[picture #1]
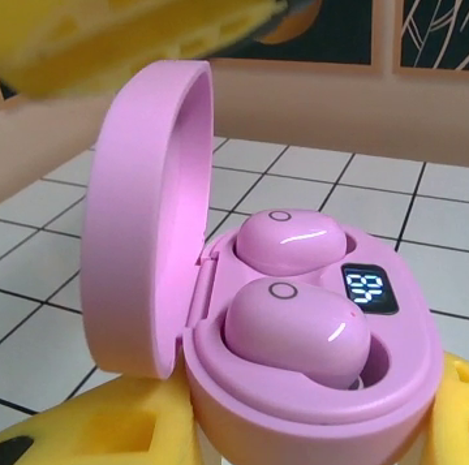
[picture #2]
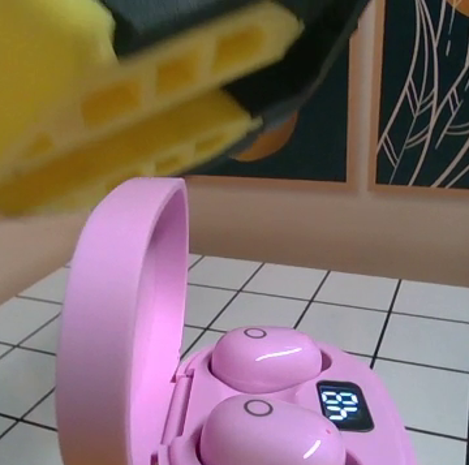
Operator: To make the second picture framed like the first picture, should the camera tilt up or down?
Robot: Down.
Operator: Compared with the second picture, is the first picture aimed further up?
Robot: No.
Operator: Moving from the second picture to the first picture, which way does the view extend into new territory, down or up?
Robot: Down.
